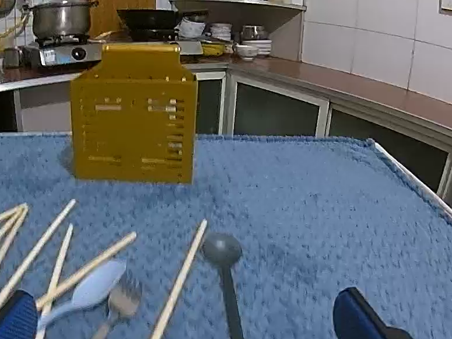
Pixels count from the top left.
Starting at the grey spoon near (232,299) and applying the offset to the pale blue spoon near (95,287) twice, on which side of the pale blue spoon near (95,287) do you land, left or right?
left
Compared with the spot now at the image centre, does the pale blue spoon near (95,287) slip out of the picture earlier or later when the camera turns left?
later
